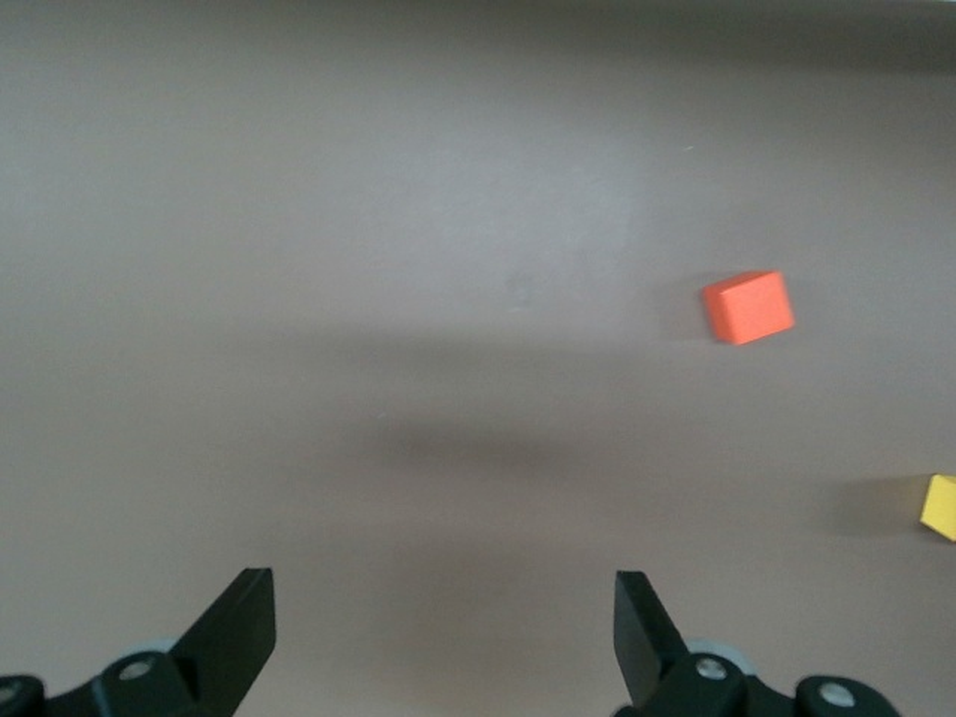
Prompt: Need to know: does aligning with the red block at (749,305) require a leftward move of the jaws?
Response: No

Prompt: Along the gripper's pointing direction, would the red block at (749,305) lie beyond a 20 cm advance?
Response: Yes

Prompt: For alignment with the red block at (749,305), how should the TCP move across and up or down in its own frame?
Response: 23.1 cm right / 8.4 cm up

